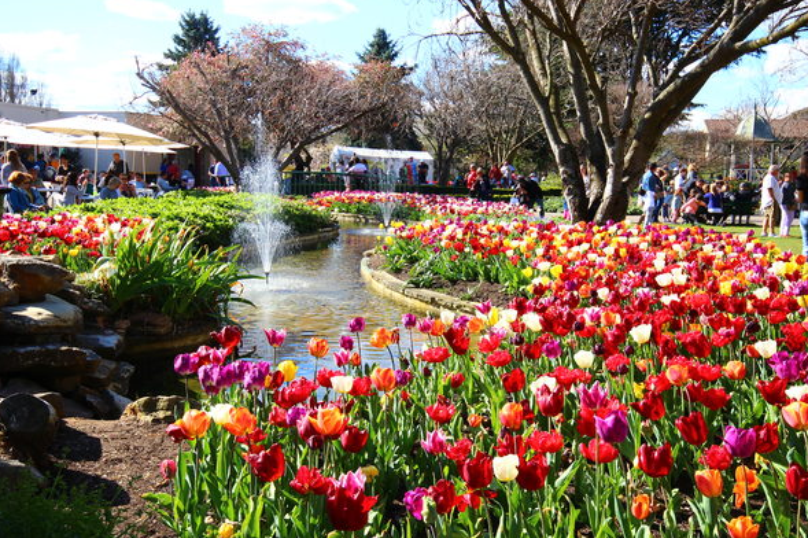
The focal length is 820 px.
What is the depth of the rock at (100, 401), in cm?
498.4
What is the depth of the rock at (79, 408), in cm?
470.5
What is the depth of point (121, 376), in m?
5.676
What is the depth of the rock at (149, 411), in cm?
432.4
